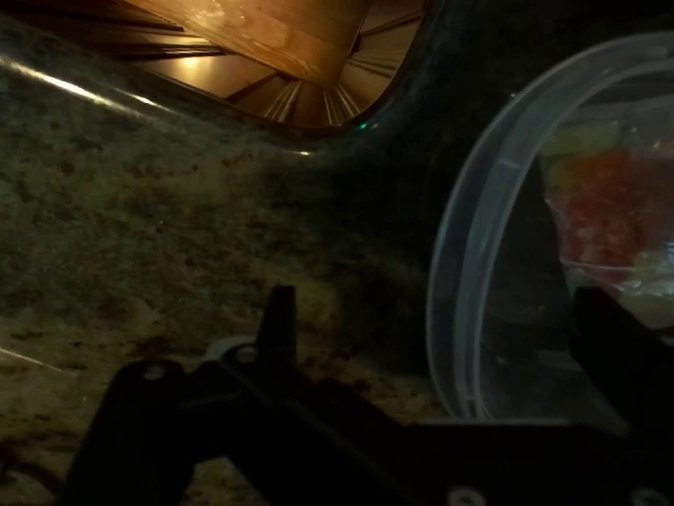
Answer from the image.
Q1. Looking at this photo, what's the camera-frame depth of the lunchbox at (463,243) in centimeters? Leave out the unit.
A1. 16.0

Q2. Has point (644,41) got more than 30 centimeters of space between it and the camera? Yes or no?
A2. no

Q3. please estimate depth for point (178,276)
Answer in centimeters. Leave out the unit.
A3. 25.1

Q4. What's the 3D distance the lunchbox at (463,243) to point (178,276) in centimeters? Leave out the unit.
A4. 14.8

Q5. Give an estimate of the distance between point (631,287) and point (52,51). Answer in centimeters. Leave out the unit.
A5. 26.4

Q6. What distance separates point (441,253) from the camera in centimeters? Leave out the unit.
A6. 16.6

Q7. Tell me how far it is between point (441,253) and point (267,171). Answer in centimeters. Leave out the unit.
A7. 10.1

